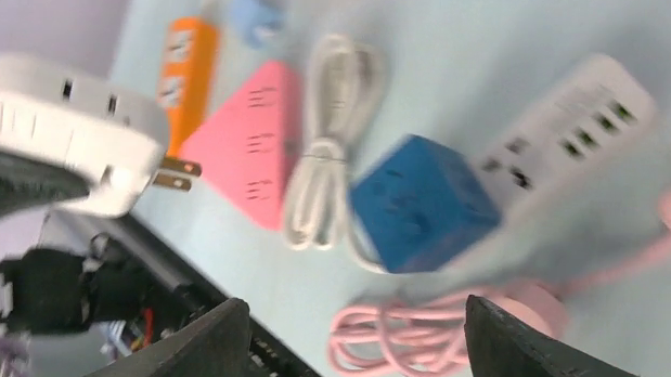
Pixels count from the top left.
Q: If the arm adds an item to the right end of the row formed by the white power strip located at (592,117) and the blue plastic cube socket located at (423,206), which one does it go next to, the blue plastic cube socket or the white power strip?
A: the white power strip
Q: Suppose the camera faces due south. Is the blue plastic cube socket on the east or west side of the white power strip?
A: east
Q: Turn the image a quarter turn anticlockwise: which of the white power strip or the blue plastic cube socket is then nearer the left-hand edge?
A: the white power strip
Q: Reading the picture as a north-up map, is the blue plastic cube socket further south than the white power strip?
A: yes
